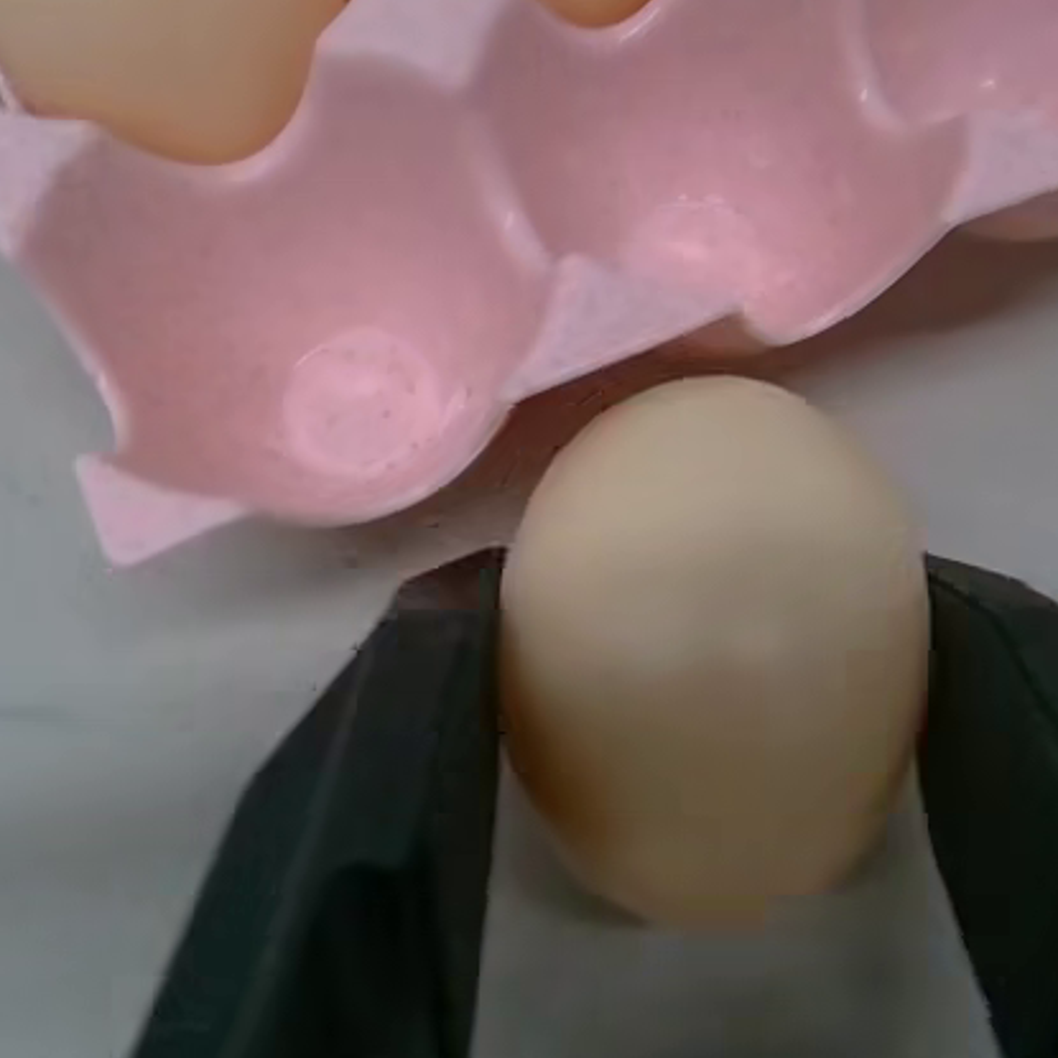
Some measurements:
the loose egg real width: 36 mm
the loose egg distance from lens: 78 mm
